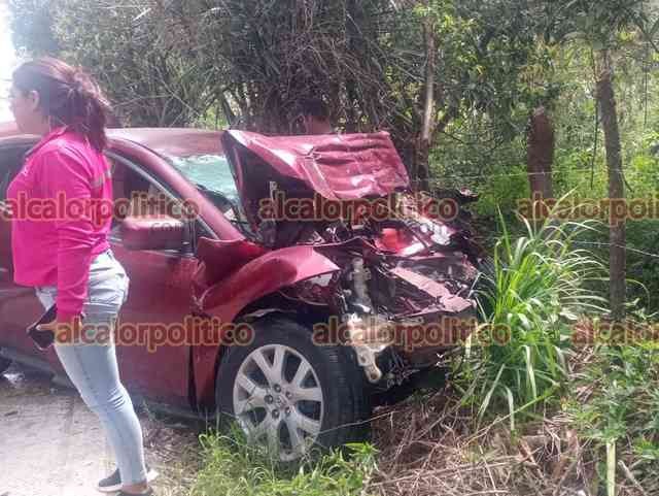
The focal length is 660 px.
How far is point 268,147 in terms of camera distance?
3.31 m

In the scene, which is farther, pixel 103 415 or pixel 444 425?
pixel 444 425

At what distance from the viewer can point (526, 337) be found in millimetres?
3258

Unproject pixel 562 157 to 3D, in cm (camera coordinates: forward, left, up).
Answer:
(680, -240, 93)

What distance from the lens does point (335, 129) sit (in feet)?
19.0

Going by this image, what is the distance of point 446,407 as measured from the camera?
3.33 meters

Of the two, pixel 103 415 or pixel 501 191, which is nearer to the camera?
pixel 103 415

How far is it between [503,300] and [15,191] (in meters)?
2.33

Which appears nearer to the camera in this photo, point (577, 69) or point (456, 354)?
point (456, 354)

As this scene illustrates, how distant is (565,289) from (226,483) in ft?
6.76

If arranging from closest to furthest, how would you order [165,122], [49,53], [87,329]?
1. [87,329]
2. [165,122]
3. [49,53]

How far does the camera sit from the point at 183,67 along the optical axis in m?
6.13

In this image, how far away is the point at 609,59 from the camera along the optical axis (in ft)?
12.8

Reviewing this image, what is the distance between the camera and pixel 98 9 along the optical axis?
7246 millimetres

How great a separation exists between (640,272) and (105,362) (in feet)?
11.6

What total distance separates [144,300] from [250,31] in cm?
278

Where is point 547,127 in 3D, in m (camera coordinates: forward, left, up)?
(4.75, -1.57, 0.87)

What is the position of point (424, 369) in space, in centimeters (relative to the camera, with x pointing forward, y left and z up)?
(337, -49, -62)

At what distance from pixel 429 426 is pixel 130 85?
559 cm

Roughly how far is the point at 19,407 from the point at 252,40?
129 inches

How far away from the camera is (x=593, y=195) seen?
226 inches

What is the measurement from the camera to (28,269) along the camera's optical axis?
8.30ft

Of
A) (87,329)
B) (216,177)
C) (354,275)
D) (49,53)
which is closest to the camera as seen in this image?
(87,329)
